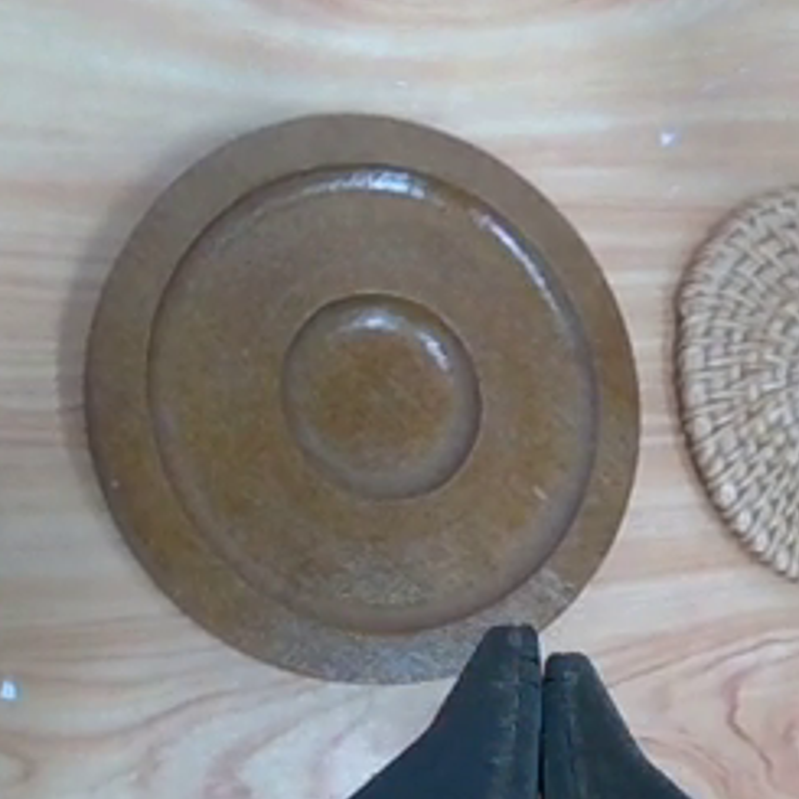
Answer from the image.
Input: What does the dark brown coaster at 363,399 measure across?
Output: About 4.3 inches.
